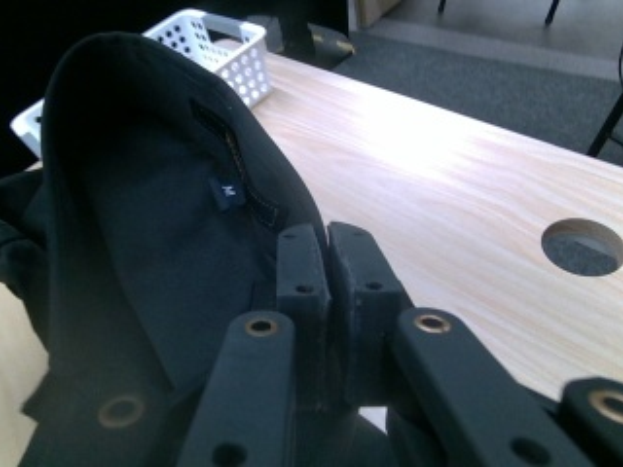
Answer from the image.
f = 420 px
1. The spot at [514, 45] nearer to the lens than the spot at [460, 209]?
no
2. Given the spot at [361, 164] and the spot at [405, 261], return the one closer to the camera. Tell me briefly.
The spot at [405, 261], I think.
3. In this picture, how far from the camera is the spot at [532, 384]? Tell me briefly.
The depth is 25.9 centimeters.
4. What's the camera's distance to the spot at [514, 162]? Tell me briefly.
Maybe 36.8 centimeters.
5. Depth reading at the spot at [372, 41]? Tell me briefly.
Its depth is about 172.9 centimeters.
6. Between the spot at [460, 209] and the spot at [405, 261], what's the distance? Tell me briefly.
The distance is about 6.7 centimeters.
